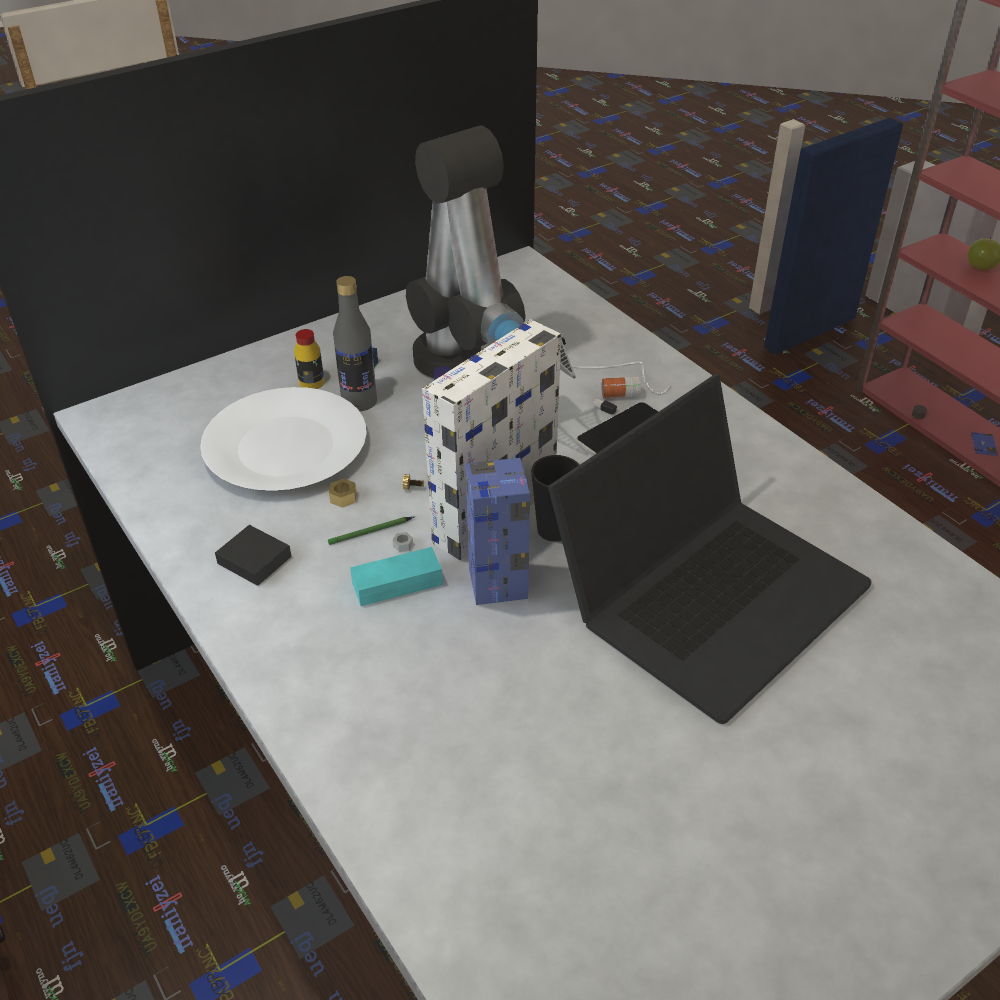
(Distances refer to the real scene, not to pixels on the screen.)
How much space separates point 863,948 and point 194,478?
44.92 inches

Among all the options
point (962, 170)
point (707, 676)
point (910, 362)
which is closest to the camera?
point (707, 676)

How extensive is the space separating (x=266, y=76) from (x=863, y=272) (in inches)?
78.03

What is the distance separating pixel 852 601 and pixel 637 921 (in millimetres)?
563

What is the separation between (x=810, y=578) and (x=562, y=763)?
46.3cm

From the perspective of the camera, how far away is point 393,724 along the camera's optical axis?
1.376 metres

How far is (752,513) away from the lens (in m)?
1.641

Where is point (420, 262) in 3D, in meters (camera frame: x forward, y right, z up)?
(2.118, -0.152, 0.454)

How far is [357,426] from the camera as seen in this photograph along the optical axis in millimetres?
1787

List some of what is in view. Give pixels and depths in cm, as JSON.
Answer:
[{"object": "bottle", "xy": [308, 360], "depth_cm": 185.2}, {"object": "box", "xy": [498, 530], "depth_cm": 143.5}]

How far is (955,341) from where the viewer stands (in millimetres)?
2782

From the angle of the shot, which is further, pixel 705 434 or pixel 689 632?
pixel 705 434

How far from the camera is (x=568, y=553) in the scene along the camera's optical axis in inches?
56.49

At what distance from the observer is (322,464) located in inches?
68.44

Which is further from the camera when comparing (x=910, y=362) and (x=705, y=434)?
(x=910, y=362)

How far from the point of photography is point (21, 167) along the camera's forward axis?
62.96 inches

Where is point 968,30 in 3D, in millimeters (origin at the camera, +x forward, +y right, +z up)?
(4236, 1790, 1794)

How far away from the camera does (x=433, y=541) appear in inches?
63.32
